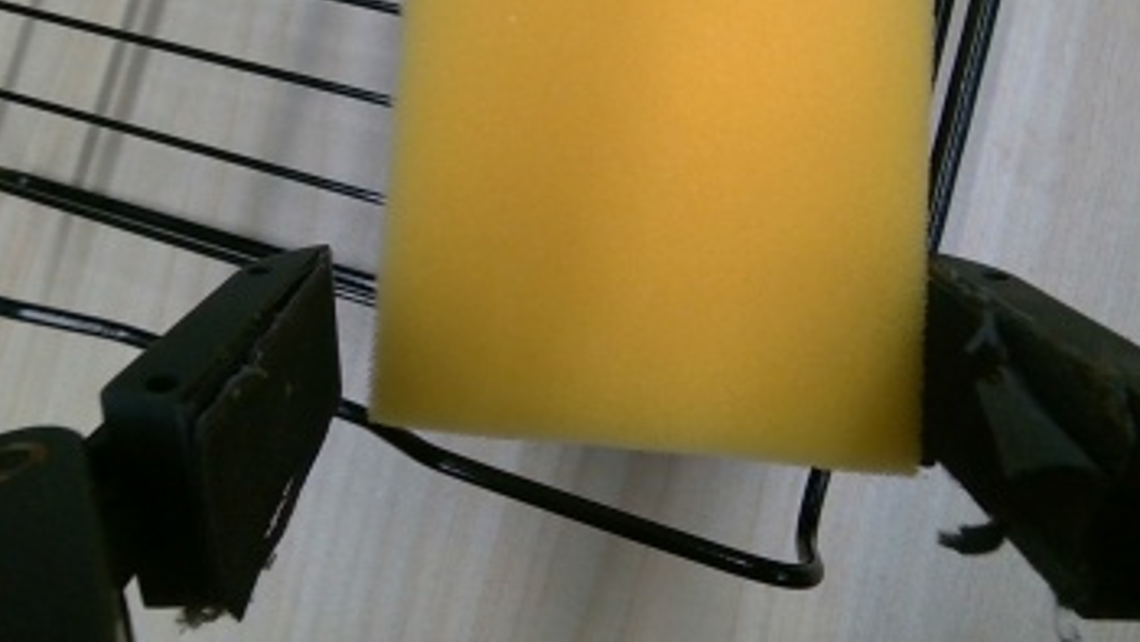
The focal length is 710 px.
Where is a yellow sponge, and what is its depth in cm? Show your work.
Pixel: (653, 294)
Edges: (396, 147), (924, 165)
Apparent size = sqrt((924 - 396)^2 + (165 - 147)^2) = 528 px
Real size ≈ 6.3 cm
Distance = focal length * real size / apparent size = 710 * 6.3 / 528 = 8.5 cm
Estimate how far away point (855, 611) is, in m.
0.14
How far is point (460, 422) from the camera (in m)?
0.08
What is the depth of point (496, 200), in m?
0.09
